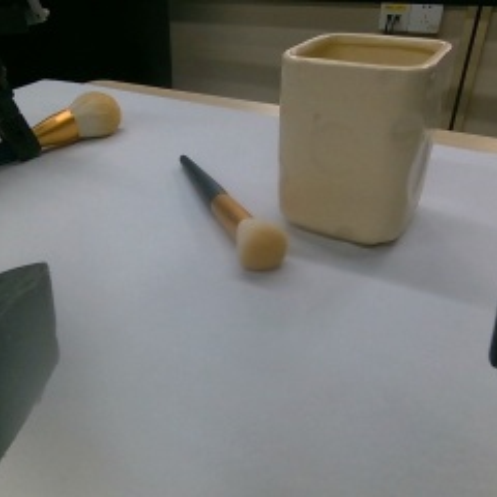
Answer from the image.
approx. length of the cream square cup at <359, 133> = 134 mm
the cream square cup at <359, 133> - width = 83 mm
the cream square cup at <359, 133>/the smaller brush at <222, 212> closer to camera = The cream square cup
